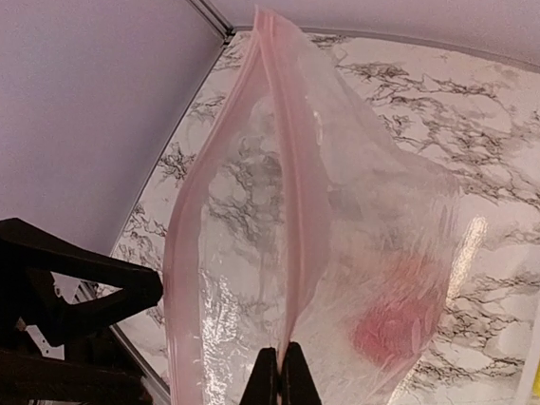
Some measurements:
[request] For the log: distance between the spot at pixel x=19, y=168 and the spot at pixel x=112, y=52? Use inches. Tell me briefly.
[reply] About 12.0 inches.
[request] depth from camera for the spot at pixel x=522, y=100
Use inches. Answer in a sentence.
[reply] I'd say 13.8 inches.
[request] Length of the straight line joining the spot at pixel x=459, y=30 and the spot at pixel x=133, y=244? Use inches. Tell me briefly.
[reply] Roughly 28.5 inches in a straight line.
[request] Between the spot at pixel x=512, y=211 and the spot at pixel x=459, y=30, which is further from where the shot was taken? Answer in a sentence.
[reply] The more distant is the spot at pixel x=459, y=30.
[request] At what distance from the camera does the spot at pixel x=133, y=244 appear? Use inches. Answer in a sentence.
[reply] The spot at pixel x=133, y=244 sits about 25.3 inches away.
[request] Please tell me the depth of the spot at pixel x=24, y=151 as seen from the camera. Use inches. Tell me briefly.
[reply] 20.0 inches or so.
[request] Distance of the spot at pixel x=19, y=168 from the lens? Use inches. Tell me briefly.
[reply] Roughly 20.0 inches.
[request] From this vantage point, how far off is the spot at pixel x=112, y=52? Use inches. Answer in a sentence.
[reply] It's 22.9 inches away.
